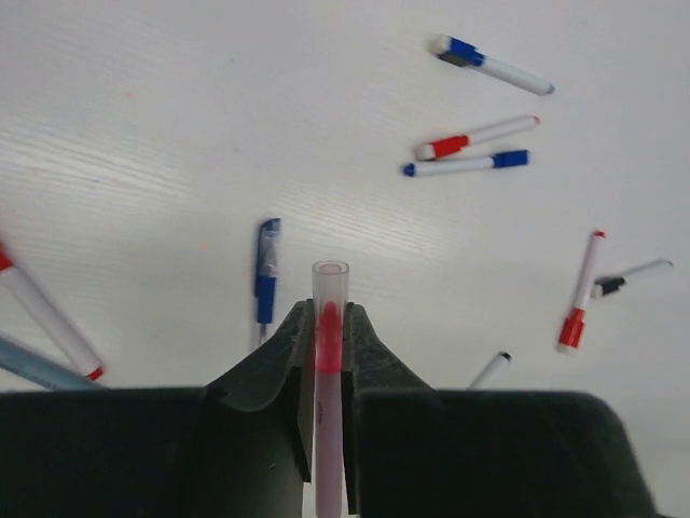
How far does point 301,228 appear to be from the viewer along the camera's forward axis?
271 millimetres

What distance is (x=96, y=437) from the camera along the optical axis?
0.031 meters

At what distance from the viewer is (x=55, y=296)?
0.223 meters

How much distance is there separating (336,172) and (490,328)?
0.176m

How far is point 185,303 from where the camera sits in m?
0.249

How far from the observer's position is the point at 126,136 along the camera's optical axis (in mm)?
228

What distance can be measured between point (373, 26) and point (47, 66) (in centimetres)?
18.9

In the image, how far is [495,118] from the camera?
31.9 cm

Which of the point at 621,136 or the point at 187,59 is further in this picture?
the point at 621,136

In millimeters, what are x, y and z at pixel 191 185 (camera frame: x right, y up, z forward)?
(-91, 46, 243)

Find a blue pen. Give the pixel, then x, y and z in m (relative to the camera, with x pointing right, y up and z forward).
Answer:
(265, 283), at (-0.051, -0.011, 0.260)

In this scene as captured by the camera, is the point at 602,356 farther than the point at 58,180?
Yes

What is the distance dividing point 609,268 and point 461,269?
0.542 feet

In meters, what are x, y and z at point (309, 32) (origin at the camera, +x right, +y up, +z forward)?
(-0.024, 0.144, 0.260)

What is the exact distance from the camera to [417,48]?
0.289 m

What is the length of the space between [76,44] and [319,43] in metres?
0.134

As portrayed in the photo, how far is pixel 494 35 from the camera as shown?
0.311m

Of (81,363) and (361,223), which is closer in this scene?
(81,363)

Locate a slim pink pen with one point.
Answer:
(328, 431)
